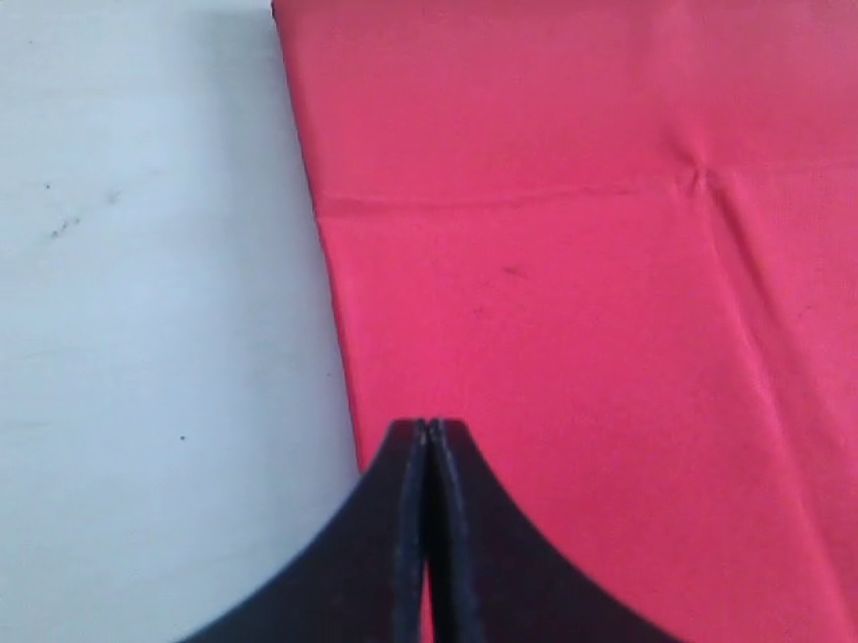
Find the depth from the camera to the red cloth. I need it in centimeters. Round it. ~34 cm.
